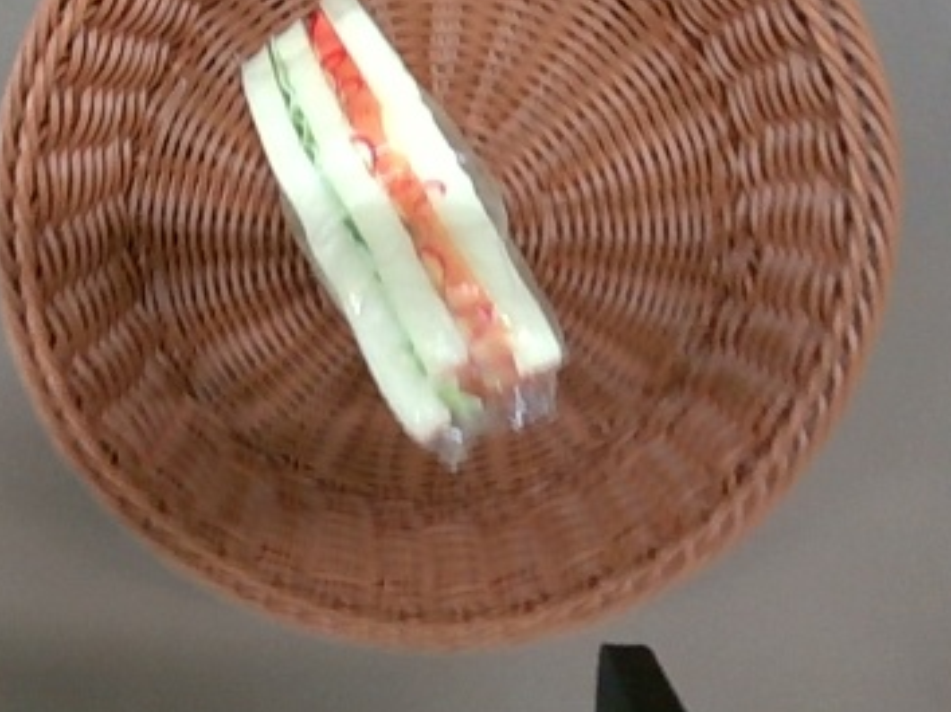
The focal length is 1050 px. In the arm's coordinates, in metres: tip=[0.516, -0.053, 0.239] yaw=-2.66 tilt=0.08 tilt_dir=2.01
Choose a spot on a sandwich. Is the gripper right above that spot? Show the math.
Sandwich: pixel (398, 224)
Where the gripper would land: (339, 321)
Offset right in the picture ≈ 0.021 m
Offset up in the picture ≈ 0.048 m
Picture right, in the arm's axes = (cos(yaw), sin(yaw)) = (cos(-2.66), sin(-2.66)) = (-0.886, -0.463)
Picture up, in the arm's axes = (-sin(yaw), cos(yaw)) = (0.463, -0.886)
Move = offset right · picture right + offset up · picture up = 0.021 · (-0.886, -0.463) + 0.048 · (0.463, -0.886) = (0.004, -0.052) m
Goal = tip + move = (0.516, -0.053) + (0.004, -0.052) = (0.520, -0.105) m
Length of the move = √(0.004² + (-0.052)²) = 0.052 m
Lined up (within 0.02 m)? 0.052 ≥ 0.02, so no
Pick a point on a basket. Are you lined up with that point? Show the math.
Basket: pixel (710, 44)
Where the gripper would land: (339, 321)
Offset right in the picture ≈ 0.129 m
Offset up in the picture ≈ 0.096 m
Picture right, in the arm's axes = (cos(yaw), sin(yaw)) = (cos(-2.66), sin(-2.66)) = (-0.886, -0.463)
Picture up, in the arm's axes = (-sin(yaw), cos(yaw)) = (0.463, -0.886)
Move = offset right · picture right + offset up · picture up = 0.129 · (-0.886, -0.463) + 0.096 · (0.463, -0.886) = (-0.070, -0.145) m
Goal = tip + move = (0.516, -0.053) + (-0.070, -0.145) = (0.446, -0.198) m
Length of the move = √((-0.070)² + (-0.145)²) = 0.161 m
Lined up (within 0.02 m)? 0.161 ≥ 0.02, so no
